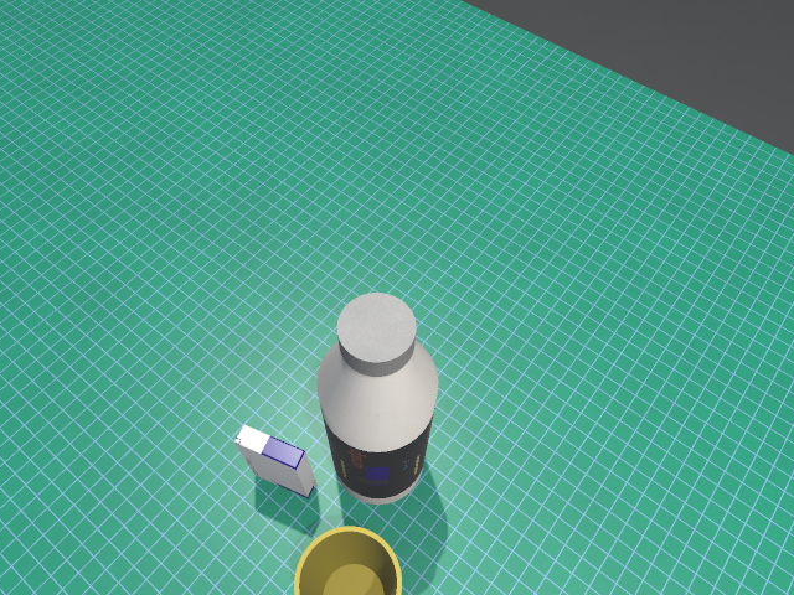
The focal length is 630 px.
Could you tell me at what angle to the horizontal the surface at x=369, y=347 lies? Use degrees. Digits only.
0

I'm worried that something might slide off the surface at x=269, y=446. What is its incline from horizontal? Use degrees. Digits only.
0

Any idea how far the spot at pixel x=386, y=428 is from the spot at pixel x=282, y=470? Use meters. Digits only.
0.095

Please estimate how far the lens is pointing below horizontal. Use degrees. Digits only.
59

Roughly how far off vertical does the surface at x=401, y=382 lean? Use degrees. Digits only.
23

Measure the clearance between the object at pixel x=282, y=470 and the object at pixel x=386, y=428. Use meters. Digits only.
0.013

